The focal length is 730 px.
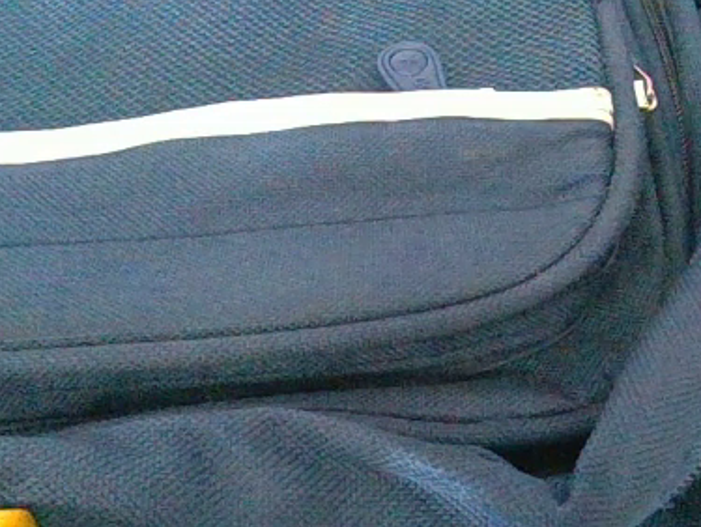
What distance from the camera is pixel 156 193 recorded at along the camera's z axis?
0.466 feet

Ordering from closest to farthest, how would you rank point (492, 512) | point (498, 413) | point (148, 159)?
point (492, 512) < point (498, 413) < point (148, 159)

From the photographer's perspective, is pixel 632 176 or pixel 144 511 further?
pixel 632 176

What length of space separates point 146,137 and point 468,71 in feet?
0.226

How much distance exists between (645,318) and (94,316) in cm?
10.1

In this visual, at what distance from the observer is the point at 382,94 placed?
15.2cm

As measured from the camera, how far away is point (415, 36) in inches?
6.51

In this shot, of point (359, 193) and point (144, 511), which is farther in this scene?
point (359, 193)

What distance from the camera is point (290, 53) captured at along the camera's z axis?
166 mm

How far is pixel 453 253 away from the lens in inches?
5.03

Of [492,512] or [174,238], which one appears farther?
[174,238]

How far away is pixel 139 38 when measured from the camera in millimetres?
173

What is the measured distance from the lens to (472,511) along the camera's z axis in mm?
95

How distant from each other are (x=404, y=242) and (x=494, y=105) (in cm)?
3.8

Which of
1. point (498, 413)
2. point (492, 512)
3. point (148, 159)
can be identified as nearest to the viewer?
point (492, 512)

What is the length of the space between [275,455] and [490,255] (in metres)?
0.052

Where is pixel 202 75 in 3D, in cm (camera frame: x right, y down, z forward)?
(-3.2, -4.2, 16.4)

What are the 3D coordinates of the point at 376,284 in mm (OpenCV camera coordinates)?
(5, 4, 124)

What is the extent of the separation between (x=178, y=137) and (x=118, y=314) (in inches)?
1.73

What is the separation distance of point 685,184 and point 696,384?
0.062 m

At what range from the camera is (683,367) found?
11.6 centimetres

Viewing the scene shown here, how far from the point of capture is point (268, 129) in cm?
14.8

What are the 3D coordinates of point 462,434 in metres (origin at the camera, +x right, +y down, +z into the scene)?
(0.018, 0.027, 0.115)
